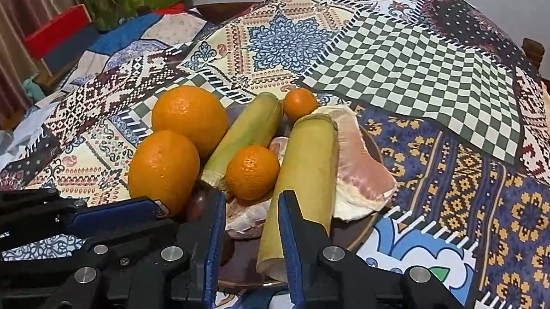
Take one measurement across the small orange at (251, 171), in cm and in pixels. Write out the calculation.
Physical size ≈ 3.7 cm
Opposite edges: (242, 200), (260, 146)
Apparent size = √((260 − 242)² + (200 − 146)²) = 57 px
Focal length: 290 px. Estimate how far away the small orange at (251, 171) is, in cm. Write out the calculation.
Distance from the camera = focal length × physical size ÷ apparent size = 290 × 3.7 ÷ 57 = 18.8 cm
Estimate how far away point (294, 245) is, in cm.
8.6
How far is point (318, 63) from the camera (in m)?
0.346
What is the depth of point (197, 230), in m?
0.090
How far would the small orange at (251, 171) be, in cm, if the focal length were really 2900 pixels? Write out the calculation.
Distance from the camera = focal length × physical size ÷ apparent size = 2900 × 3.7 ÷ 57 = 188.2 cm
